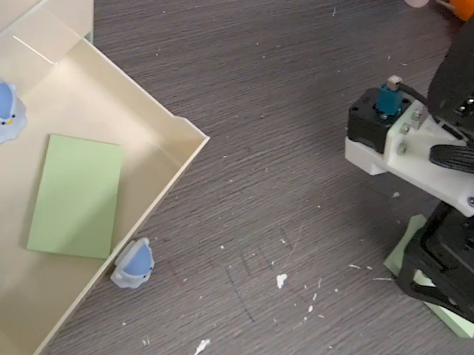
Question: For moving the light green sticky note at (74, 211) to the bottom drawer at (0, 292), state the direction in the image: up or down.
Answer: down

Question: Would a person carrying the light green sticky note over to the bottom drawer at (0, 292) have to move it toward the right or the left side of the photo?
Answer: left

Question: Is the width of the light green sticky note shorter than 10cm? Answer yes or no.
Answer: yes

